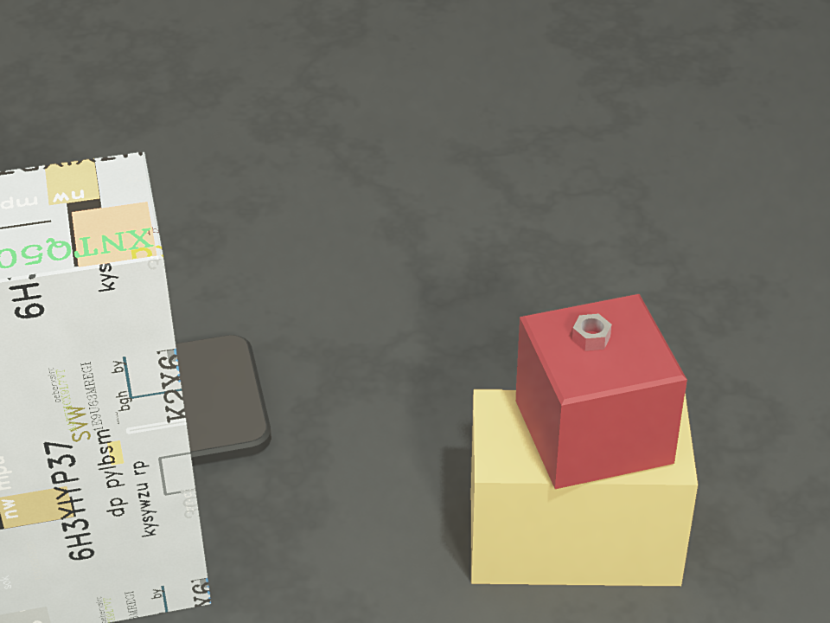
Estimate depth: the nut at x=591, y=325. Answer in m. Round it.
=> 0.65
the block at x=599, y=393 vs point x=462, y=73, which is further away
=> point x=462, y=73
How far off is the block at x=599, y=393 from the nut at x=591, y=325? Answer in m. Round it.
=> 0.03
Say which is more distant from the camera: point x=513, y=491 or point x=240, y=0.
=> point x=240, y=0
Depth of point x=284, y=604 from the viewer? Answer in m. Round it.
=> 0.69
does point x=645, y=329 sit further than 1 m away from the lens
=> no
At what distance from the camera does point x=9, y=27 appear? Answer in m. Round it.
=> 1.01
